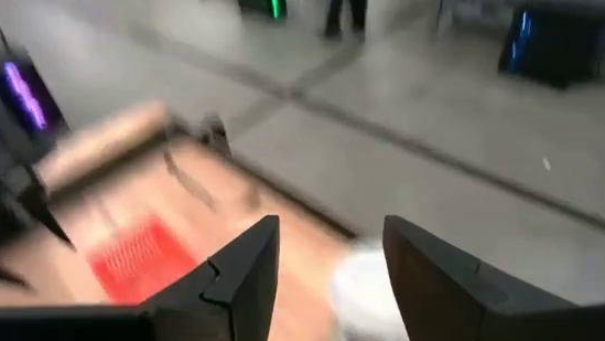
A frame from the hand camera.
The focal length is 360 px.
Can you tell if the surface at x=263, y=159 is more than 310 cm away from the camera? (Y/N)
N.
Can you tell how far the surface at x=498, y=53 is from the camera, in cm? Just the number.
283.4
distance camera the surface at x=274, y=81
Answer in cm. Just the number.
267.4
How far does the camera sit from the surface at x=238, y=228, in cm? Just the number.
61.0
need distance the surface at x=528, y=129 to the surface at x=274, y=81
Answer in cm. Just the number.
170.8
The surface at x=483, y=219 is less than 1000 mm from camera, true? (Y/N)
N.
